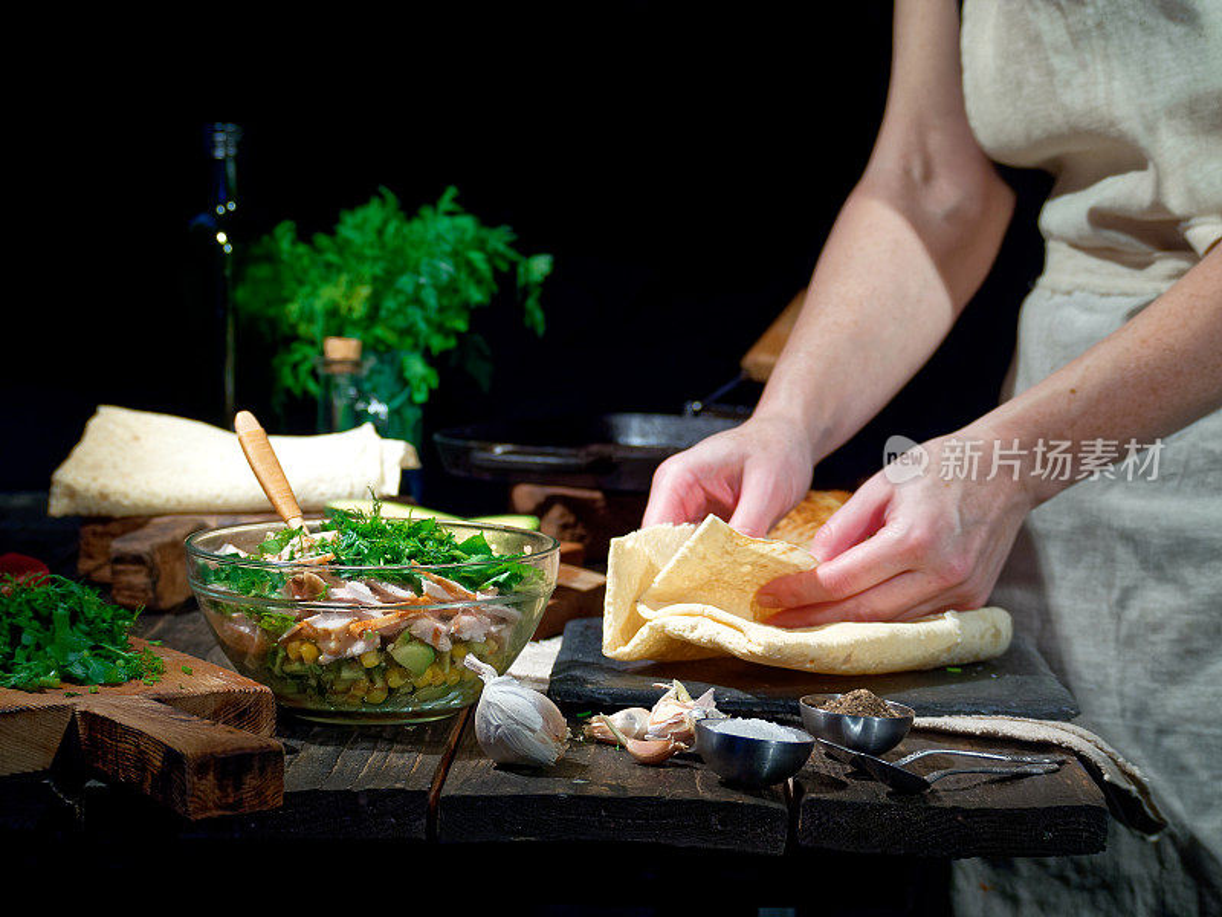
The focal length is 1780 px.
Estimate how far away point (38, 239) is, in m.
1.953
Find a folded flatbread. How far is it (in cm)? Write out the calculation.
Position in the image: (726, 610)
Edges: (607, 583), (1001, 653)
Size in pixels = sqrt((1001 - 607)^2 + (653 - 583)^2) = 400 px
Actual size: about 24.2 cm
Distance = focal length * actual size / size in pixels = 1780 * 24.2 / 400 = 107.7 cm
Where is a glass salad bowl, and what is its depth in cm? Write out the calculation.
Position in the image: (373, 609)
Edges: (202, 609), (544, 605)
Size in pixels = sqrt((544 - 202)^2 + (609 - 605)^2) = 342 px
Actual size: about 18.5 cm
Distance = focal length * actual size / size in pixels = 1780 * 18.5 / 342 = 96.3 cm
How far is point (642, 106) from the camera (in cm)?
204.8
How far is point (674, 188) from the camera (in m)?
2.060
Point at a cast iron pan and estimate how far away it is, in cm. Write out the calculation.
Position in the image: (576, 448)
Edges: (442, 457), (741, 421)
Size in pixels = sqrt((741 - 442)^2 + (457 - 421)^2) = 301 px
Actual size: about 23.6 cm
Distance = focal length * actual size / size in pixels = 1780 * 23.6 / 301 = 139.6 cm
